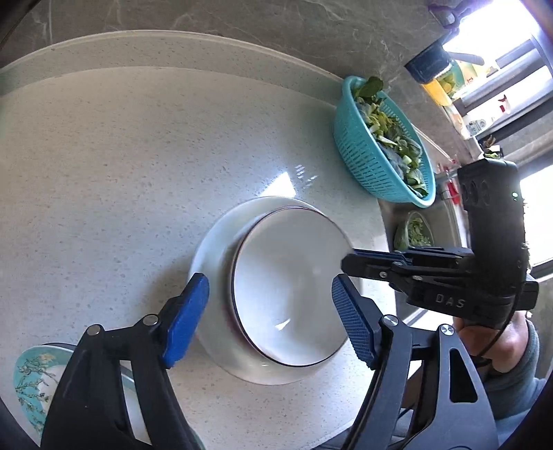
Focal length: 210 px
Q: Which one is farther, camera-wise: the surface at (x=158, y=144) or the surface at (x=242, y=233)?
[1] the surface at (x=158, y=144)
[2] the surface at (x=242, y=233)
A: 1
Q: At what distance from the camera does the surface at (x=385, y=188) appear?
[1] 25.8 cm
[2] 37.9 cm
[3] 55.6 cm
[4] 17.5 cm
A: 1
Q: How far away from the viewer does the surface at (x=191, y=372) sit?
[1] 42.7 cm
[2] 15.3 cm
[3] 9.2 cm
[4] 25.6 cm
A: 2
Q: How far is the surface at (x=392, y=212) from me, looking through this camera?
[1] 72.9 cm
[2] 154.7 cm
A: 1
Q: What distance is the surface at (x=366, y=172) from the camera at?
[1] 26.3 cm
[2] 51.4 cm
A: 1
Q: quick q: the surface at (x=248, y=132) under 40 cm from the cam?
[1] Yes
[2] No
A: 1
